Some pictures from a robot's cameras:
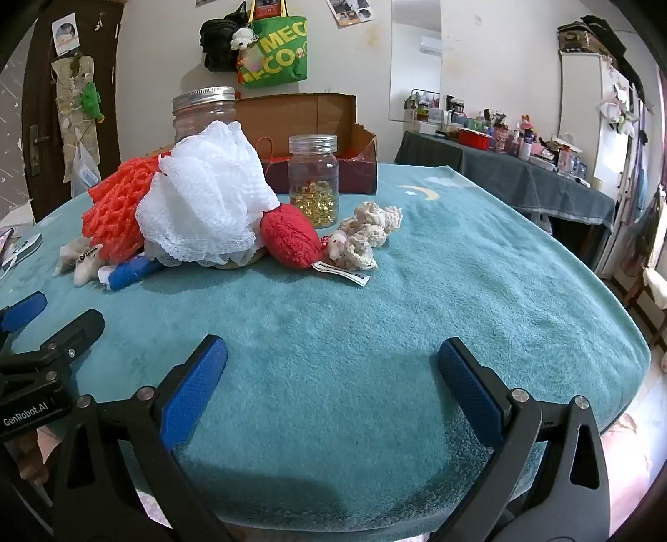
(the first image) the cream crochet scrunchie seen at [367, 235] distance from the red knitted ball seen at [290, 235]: 4.6 centimetres.
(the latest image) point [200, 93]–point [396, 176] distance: 33.2 centimetres.
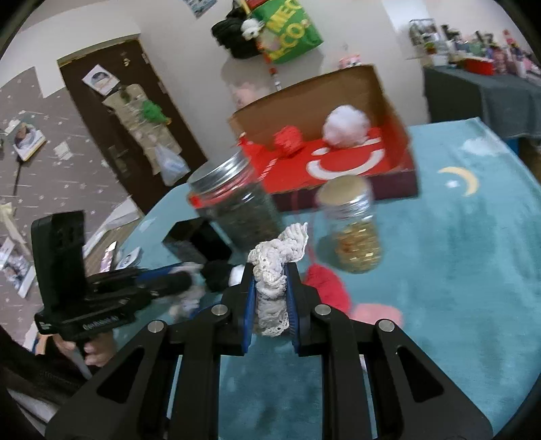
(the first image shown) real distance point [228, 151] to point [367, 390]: 14.2 centimetres.
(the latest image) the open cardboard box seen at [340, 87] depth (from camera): 35.1 centimetres.
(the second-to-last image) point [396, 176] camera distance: 40.4 centimetres.
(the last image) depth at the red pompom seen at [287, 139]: 41.3 centimetres.
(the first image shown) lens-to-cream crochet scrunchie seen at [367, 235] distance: 15.2 centimetres.
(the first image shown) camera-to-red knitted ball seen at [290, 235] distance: 14.7 centimetres.
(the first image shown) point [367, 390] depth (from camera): 9.4 centimetres.
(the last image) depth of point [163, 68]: 127.9 centimetres.
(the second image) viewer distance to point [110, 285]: 16.2 centimetres.
